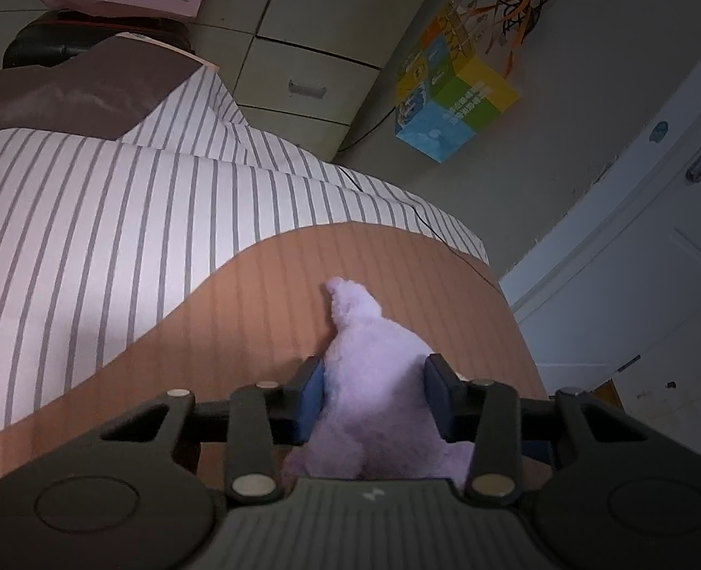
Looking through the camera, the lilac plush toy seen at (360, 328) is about 160 mm away.
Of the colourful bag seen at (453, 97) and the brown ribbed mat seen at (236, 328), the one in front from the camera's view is the brown ribbed mat.
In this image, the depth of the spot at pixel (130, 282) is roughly 165 mm.
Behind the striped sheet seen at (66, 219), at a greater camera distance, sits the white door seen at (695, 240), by 450 mm.
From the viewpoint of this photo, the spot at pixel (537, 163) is 545 mm away.
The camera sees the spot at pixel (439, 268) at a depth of 279 mm.
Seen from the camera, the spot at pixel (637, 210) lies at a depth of 515 mm.
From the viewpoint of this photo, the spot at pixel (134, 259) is 173 mm away.
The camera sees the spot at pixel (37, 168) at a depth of 167 mm.
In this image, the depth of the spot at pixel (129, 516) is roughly 50 mm.
